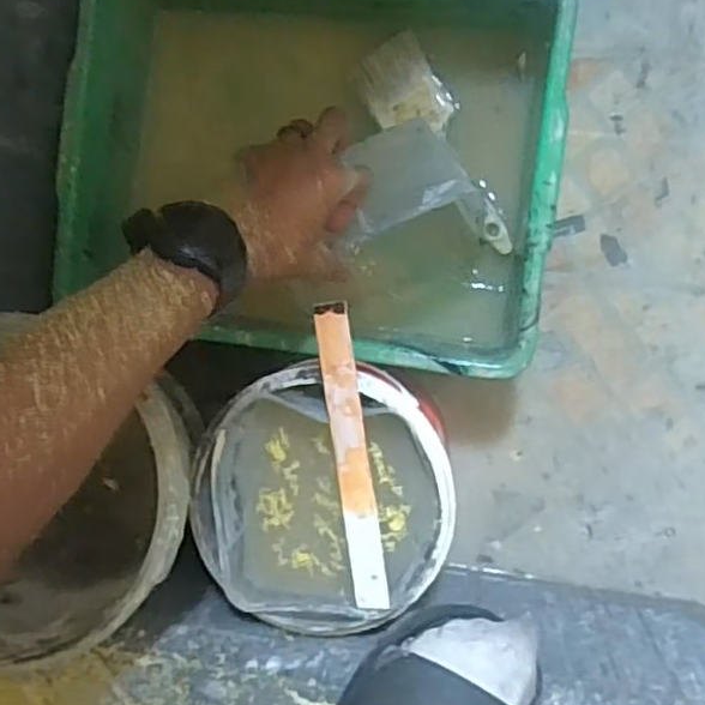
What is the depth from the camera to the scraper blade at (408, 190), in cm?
56.2
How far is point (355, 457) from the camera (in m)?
0.513
